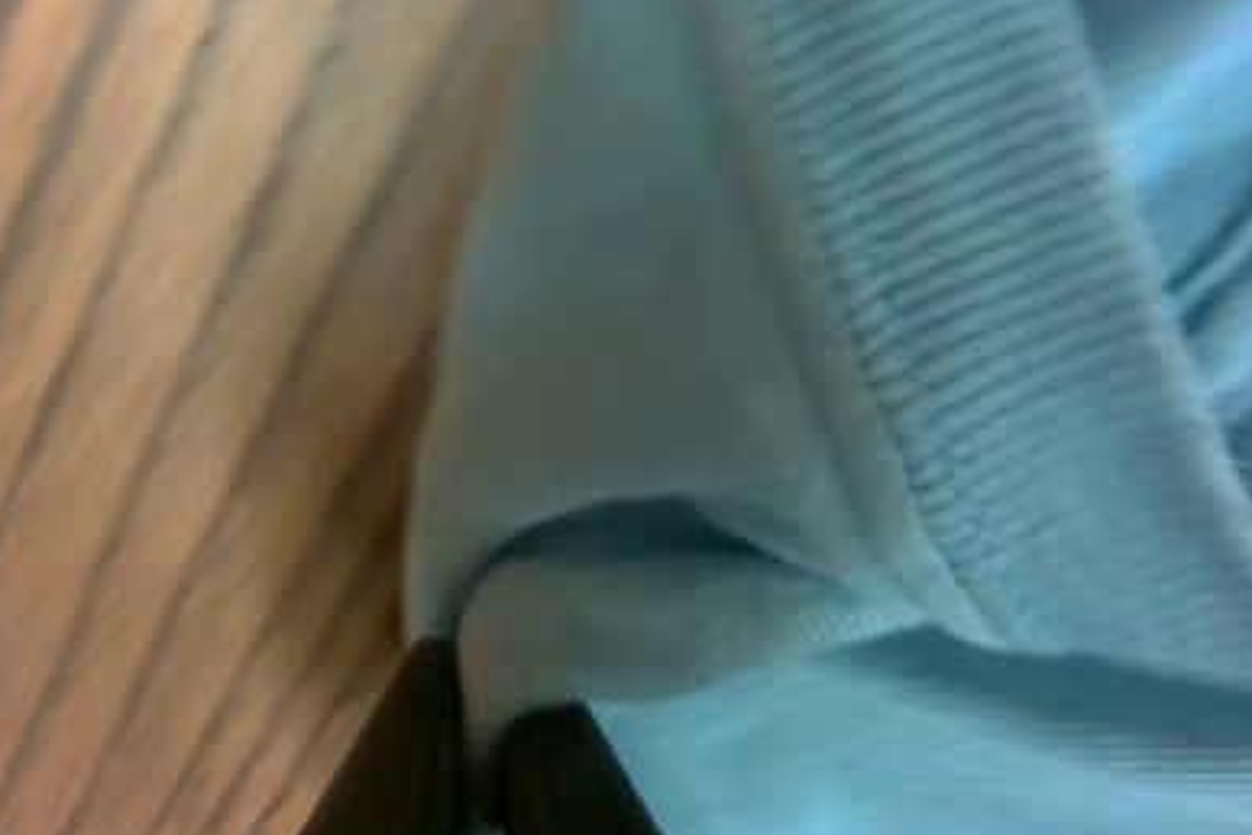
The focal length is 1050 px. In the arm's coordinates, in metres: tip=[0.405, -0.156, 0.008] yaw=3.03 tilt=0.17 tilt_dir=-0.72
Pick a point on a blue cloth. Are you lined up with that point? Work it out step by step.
Blue cloth: at (975, 474)
Spot straight below the gripper: (491, 637)
Error right in the picture ≈ 0.042 m
Error up in the picture ≈ 0.021 m
Picture right, in the arm's axes = (cos(yaw), sin(yaw)) = (cos(3.03), sin(3.03)) = (-0.994, 0.111)
Picture up, in the arm's axes = (-sin(yaw), cos(yaw)) = (-0.111, -0.994)
Move = error right · picture right + error up · picture up = 0.042 · (-0.994, 0.111) + 0.021 · (-0.111, -0.994) = (-0.044, -0.016) m
New position = tip + move = (0.405, -0.156) + (-0.044, -0.016) = (0.361, -0.172) m
Length of the move = √((-0.044)² + (-0.016)²) = 0.047 m
Lined up (within 0.02 m)? 0.047 ≥ 0.02, so no
